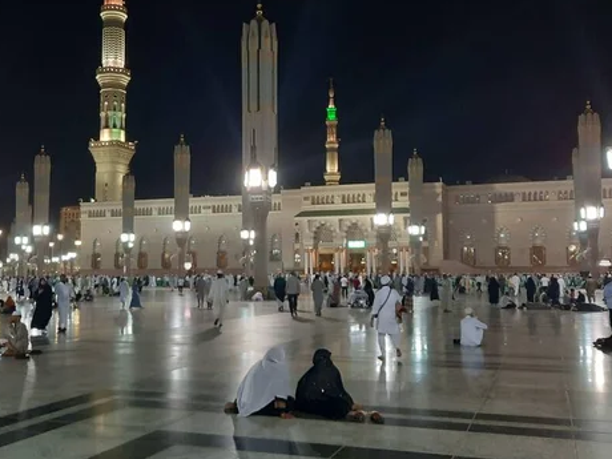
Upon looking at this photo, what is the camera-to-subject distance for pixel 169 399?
6.31 m

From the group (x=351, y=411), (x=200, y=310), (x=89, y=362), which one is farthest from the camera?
(x=200, y=310)

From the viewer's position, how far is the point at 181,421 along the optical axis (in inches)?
213

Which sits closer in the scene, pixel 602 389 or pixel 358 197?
pixel 602 389

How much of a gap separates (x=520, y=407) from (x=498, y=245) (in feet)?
176

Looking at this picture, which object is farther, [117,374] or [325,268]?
[325,268]

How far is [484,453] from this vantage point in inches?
178

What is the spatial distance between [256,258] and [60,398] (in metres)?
18.2

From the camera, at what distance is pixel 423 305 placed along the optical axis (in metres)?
24.1

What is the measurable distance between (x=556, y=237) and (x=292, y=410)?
2132 inches

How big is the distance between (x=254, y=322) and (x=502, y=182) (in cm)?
5023

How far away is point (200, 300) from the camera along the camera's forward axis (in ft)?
69.3

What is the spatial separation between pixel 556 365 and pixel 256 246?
53.2 ft

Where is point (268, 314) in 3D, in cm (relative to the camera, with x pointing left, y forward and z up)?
(105, 1800, -235)

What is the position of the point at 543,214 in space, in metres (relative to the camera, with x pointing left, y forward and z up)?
(-20.08, 56.54, 1.24)

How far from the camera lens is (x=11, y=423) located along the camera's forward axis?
17.4 feet

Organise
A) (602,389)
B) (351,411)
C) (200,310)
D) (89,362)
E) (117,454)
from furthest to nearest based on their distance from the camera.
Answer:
(200,310) > (89,362) > (602,389) > (351,411) > (117,454)

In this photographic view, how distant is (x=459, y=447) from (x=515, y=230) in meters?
55.3

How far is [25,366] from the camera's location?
856 centimetres

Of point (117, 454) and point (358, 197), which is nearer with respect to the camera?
point (117, 454)

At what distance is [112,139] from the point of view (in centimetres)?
6563

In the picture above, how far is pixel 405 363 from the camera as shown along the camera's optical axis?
28.9ft

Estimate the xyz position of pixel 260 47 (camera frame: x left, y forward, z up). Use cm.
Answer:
(176, 2494, 697)
